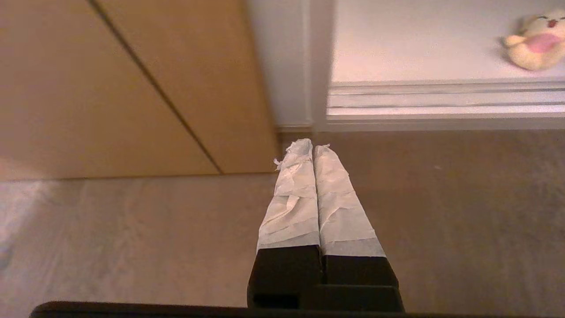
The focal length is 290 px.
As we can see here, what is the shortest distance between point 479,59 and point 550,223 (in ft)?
1.394

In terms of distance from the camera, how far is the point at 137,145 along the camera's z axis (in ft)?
1.921

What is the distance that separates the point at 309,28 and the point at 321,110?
0.248 m

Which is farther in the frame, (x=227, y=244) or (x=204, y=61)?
(x=227, y=244)

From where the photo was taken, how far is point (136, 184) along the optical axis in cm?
75.8

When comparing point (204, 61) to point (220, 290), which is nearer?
point (204, 61)

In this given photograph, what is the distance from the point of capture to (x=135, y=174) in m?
0.733

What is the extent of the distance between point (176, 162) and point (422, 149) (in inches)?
24.04

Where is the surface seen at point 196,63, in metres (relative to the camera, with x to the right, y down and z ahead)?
(-0.114, -0.129, 0.378)

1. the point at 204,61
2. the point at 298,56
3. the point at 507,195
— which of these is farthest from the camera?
the point at 507,195

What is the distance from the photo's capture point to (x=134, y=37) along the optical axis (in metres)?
0.340

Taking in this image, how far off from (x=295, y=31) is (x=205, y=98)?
0.184 meters

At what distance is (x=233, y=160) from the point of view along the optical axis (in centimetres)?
65.4

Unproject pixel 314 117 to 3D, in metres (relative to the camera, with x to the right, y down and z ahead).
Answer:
(0.078, -0.111, 0.712)

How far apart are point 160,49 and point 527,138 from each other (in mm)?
863

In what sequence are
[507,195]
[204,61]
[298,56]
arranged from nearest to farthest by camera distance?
[204,61], [298,56], [507,195]

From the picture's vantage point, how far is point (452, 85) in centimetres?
72.4

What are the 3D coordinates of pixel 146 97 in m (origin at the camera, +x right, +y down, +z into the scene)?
(-0.210, -0.099, 0.443)

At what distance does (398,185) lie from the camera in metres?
0.704

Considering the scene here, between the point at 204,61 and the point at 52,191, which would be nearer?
the point at 204,61

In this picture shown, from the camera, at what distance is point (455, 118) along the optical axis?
713mm

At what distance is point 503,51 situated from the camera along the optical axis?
740 millimetres

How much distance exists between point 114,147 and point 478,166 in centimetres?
84.4
